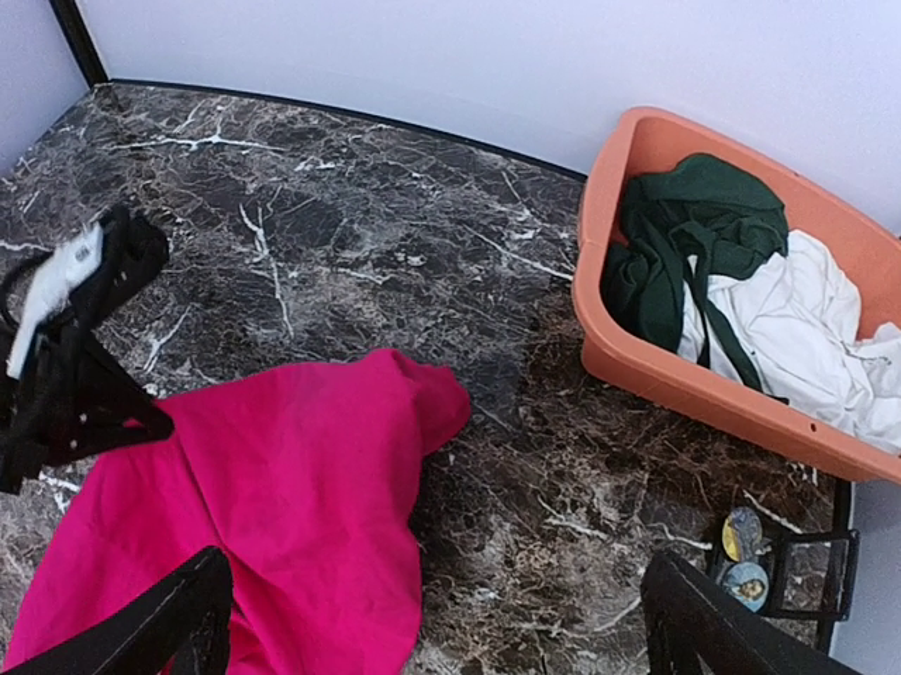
Hey, the gripper's getting a bit close to the dark green garment at (x=706, y=210) — which way should it scoot sideways to back off?
1) left
2) right
1
Please indicate whether the orange plastic tub at (x=652, y=139) is to the left or right of the robot's gripper in the image.
1) left
2) right
2
If the gripper moves 200mm straight forward, do its fingertips overshoot the position level with the orange plastic tub at (x=652, y=139)?
1) No
2) Yes
1
Which direction should the gripper move sideways to give the white garment at (x=793, y=315) a wide berth?
1) right
2) left
2
If the robot picked up the orange plastic tub at (x=652, y=139), which way would it have to carry it in the image to reach the white garment at (x=793, y=315), down or up?
1) down
2) up
1
In the direction the gripper is pointing, would moving 500mm take the fingertips beyond the white garment at (x=793, y=315)?
1) Yes
2) No
1
Moving forward 200mm, would the gripper's fingertips go farther than the dark green garment at (x=706, y=210)?
1) No
2) Yes
1
